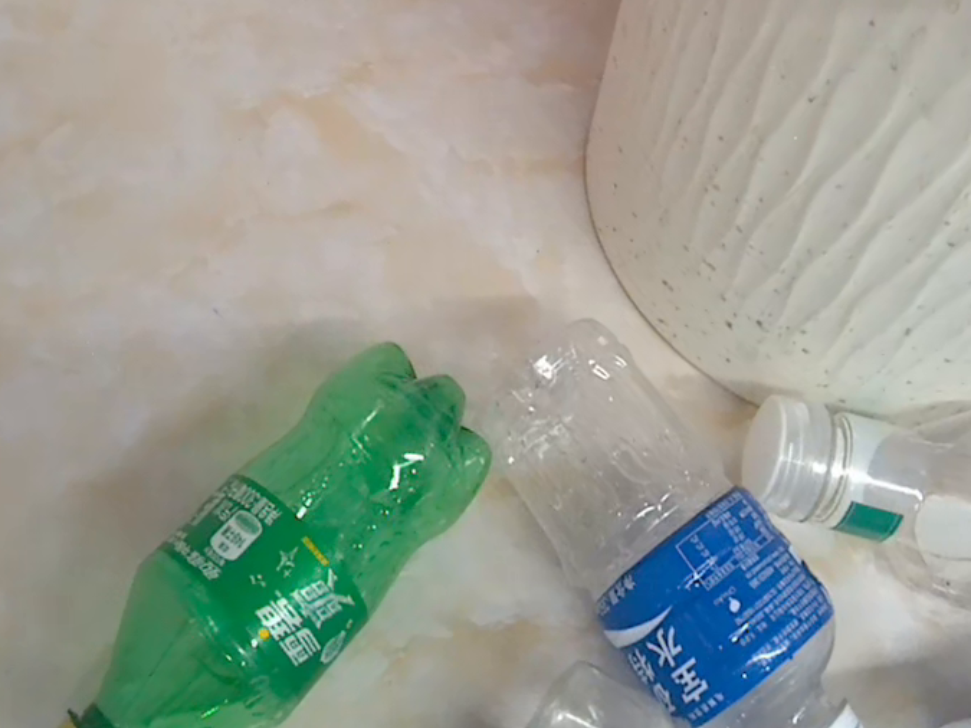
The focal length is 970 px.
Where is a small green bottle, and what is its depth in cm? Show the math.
Location: (271, 583)
Edges: (175, 531), (328, 667)
Apparent size = sqrt((328 - 175)^2 + (667 - 531)^2) = 205 px
Real size: about 5.8 cm
Distance = focal length * real size / apparent size = 970 * 5.8 / 205 = 27.4 cm
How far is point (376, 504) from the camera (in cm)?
30.0
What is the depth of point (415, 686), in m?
0.324
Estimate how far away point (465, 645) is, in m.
0.333
